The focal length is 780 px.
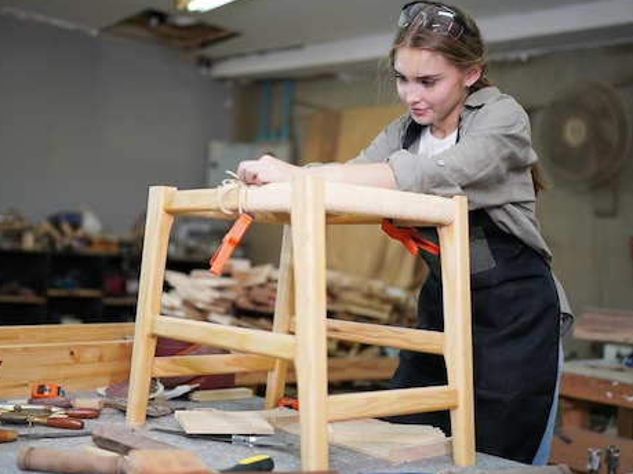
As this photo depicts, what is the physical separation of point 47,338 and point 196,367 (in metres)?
0.85

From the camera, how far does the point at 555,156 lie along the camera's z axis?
253 inches

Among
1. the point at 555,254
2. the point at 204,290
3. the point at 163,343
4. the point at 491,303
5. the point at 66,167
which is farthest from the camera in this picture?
the point at 66,167

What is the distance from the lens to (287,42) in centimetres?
782

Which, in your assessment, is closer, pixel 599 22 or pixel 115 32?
pixel 599 22

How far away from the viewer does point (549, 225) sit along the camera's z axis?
665cm

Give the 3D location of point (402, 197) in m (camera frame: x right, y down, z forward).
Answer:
(0.16, -0.07, 1.48)

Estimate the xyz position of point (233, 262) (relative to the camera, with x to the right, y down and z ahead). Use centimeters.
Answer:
(-57, 18, 537)

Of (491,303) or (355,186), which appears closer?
(355,186)

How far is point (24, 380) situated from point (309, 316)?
1.08 m

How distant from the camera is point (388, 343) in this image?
1.71 metres

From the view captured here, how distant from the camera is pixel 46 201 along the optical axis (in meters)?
7.69

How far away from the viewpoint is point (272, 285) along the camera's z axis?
209 inches

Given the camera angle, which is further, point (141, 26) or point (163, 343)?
point (141, 26)

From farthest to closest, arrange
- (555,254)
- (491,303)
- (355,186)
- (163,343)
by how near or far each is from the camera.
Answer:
(555,254) → (163,343) → (491,303) → (355,186)

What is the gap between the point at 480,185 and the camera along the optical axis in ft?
5.70

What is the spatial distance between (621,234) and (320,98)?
359 cm

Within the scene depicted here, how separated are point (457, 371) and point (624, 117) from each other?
5032mm

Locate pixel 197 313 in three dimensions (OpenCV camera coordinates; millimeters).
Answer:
(-788, 508, 5174)

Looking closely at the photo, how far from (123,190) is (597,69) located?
4.84 m

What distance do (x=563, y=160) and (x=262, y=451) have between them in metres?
5.35

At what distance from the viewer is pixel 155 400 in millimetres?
2026

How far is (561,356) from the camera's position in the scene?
2.05m
